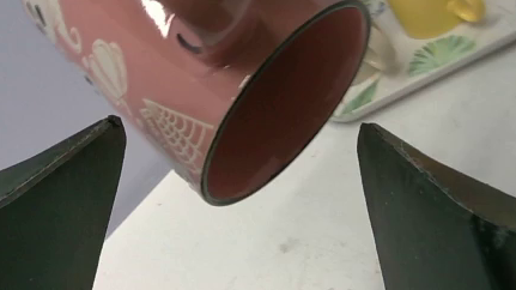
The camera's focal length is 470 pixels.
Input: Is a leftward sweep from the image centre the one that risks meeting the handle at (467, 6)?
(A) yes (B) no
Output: (B) no
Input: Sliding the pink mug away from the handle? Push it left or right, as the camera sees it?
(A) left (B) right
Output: (A) left
